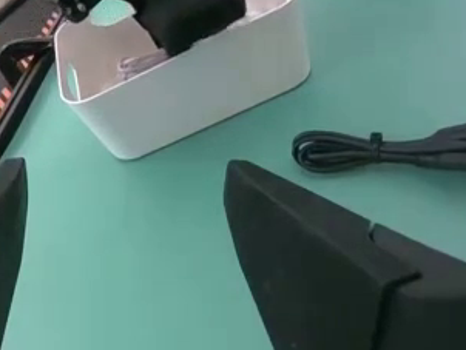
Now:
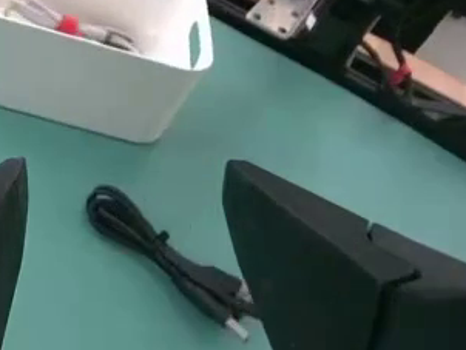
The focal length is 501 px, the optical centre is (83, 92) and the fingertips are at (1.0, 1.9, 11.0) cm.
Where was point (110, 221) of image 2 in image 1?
[323, 158]
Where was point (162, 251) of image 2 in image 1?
[385, 149]
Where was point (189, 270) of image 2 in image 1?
[420, 147]
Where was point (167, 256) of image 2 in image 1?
[392, 150]
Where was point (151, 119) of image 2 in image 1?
[293, 61]
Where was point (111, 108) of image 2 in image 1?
[255, 78]
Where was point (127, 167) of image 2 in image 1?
[303, 110]
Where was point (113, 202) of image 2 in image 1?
[314, 144]
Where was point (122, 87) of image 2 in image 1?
[249, 56]
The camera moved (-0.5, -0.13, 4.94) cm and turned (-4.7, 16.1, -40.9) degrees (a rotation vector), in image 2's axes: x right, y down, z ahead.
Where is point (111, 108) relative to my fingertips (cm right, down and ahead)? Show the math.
In image 1: (255, 78)
Lens distortion: small
With the camera's turn undone = (255, 78) rotated by (4.7, -16.1, 40.9) degrees = (102, 105)
Parallax in x = 102 − 111 = -9 px, too small to triangulate
Depth ≈ 35.2 cm
Right of the camera = (x − centre x) × depth ÷ focal length = (111 − 83) × 35.2 ÷ 501 = 2.0 cm
Down from the camera = (y − centre y) × depth ÷ focal length = (108 − 92) × 35.2 ÷ 501 = 1.1 cm
From the fingertips = (right, down, depth) − fingertips = (2.0, 1.1, 35.2) − (1.0, 1.9, 11.0) = (1.0, -0.8, 24.2) cm
Would closing now pinch that exact spot? no
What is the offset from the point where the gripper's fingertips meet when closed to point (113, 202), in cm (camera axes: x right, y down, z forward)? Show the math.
In image 1: (314, 144)
Lens distortion: small
With the camera's turn undone = (314, 144) rotated by (4.7, -16.1, 40.9) degrees = (100, 185)
Parallax in y = 185 − 202 = -17 px
Pixels from centre = 185 − 92 = 93 px
Depth = (focal length × move down − pixels from centre × move ahead) ÷ parallax = (501 × (-0.13) − 93 × 4.94) ÷ (-17) = (-65.13 − 459.42) ÷ (-17) = -524.55 ÷ (-17) = 30.9 cm
Right of the camera = (x − centre x) × depth ÷ focal length = (113 − 83) × 30.9 ÷ 501 = 1.9 cm
Down from the camera = (y − centre y) × depth ÷ focal length = (202 − 92) × 30.9 ÷ 501 = 6.8 cm
From the fingertips = (right, down, depth) − fingertips = (1.9, 6.8, 30.9) − (1.0, 1.9, 11.0) = (0.9, 4.9, 19.9) cm
Would closing now pinch that exact spot? no
